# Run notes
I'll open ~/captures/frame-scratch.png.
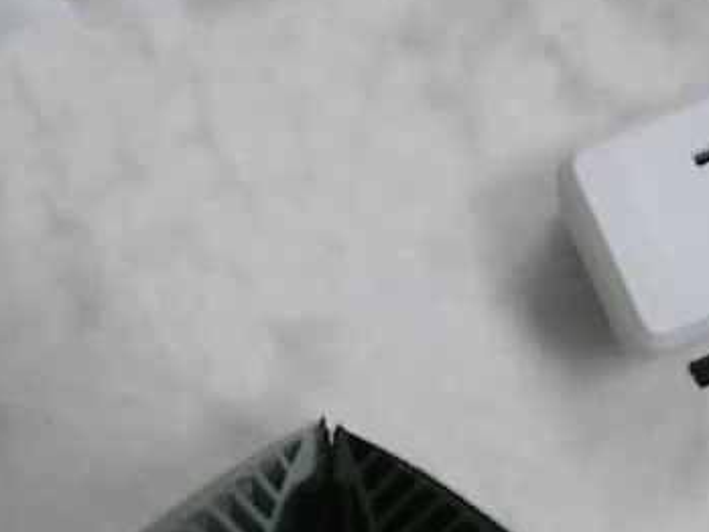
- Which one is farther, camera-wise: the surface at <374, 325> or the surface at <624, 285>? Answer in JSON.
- {"estimate": "surface at <374, 325>"}
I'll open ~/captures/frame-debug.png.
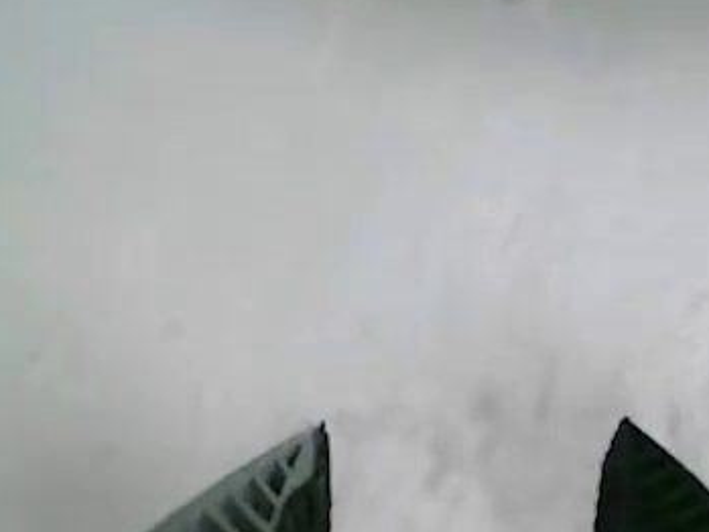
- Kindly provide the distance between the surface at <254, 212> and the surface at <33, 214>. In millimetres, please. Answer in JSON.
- {"estimate_mm": 80}
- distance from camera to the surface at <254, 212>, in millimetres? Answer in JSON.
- {"estimate_mm": 318}
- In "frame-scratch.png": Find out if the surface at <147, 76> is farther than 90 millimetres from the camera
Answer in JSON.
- {"estimate": true}
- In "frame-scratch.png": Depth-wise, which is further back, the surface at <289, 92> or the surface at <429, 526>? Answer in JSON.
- {"estimate": "surface at <289, 92>"}
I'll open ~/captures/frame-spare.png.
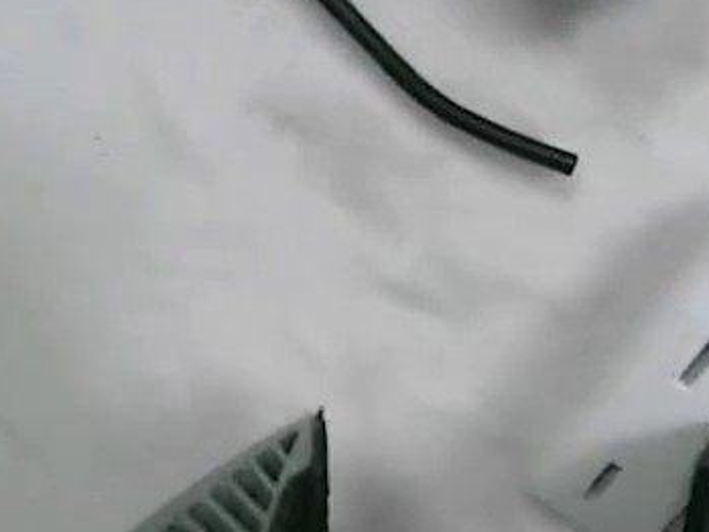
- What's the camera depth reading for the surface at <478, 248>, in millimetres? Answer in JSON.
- {"estimate_mm": 136}
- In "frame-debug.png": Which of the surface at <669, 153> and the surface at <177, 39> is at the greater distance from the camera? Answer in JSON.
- {"estimate": "surface at <177, 39>"}
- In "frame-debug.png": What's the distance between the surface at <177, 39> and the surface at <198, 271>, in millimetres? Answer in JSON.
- {"estimate_mm": 127}
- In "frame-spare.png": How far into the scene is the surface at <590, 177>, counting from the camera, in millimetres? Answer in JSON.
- {"estimate_mm": 129}
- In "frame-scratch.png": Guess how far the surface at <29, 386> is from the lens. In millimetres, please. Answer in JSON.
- {"estimate_mm": 163}
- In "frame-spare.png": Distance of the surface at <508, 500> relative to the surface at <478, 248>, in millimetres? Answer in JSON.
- {"estimate_mm": 44}
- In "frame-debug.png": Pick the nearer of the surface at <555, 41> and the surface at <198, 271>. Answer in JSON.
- {"estimate": "surface at <198, 271>"}
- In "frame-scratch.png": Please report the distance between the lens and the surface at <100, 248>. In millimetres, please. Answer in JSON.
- {"estimate_mm": 164}
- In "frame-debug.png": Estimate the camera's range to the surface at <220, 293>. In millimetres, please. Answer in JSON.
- {"estimate_mm": 297}
